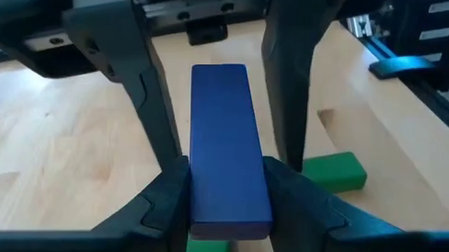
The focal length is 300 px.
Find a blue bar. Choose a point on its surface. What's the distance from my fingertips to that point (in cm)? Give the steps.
Where the fingertips would meet: pixel (223, 175), depth ≈ 11.0 cm
Blue bar: pixel (229, 151), depth ≈ 10.0 cm
Forward = object depth − fingertip depth = 10.0 − 11.0 = -1.0 cm
Right of the fingertips ≈ 0.1 cm
Down from the fingertips ≈ -1.0 cm
Straight-line distance = √(forward² + right² + down²) = √((-1.0)² + 0.1² + (-1.0)²) = 1.4 cm
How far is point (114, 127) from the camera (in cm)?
31.1
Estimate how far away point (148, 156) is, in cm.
26.7
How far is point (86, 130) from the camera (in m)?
0.317
